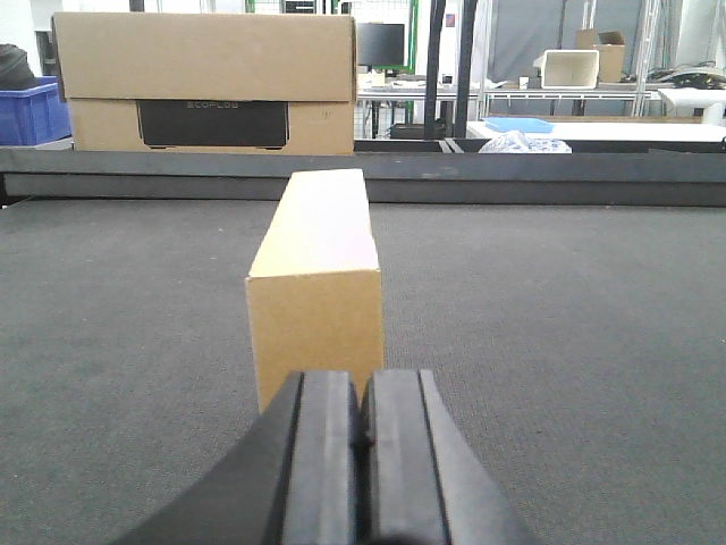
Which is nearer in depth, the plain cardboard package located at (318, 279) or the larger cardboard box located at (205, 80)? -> plain cardboard package
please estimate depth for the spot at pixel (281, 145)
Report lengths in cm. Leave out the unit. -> 93.7
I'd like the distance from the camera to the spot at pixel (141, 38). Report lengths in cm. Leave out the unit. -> 87.0
